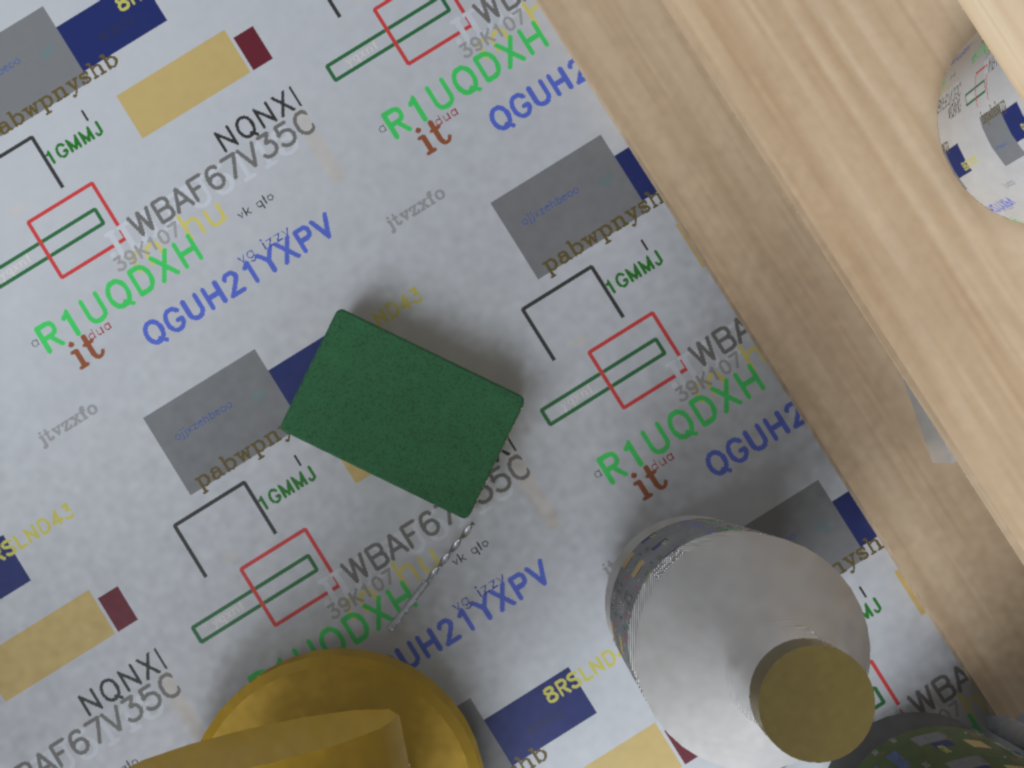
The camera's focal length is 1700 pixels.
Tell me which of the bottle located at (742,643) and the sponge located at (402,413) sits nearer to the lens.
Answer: the bottle
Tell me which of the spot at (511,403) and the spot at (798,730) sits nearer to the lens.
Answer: the spot at (798,730)
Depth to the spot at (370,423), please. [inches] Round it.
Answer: ~28 inches
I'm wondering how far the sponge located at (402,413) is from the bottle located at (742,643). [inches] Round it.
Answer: ~10 inches
